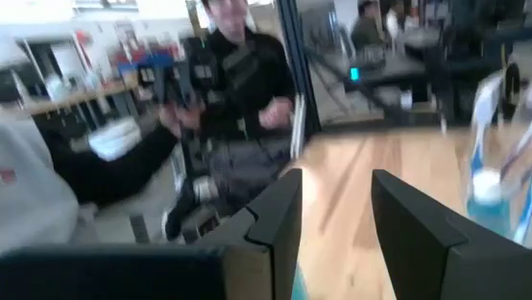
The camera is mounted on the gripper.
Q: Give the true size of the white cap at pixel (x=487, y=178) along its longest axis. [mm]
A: 32 millimetres.
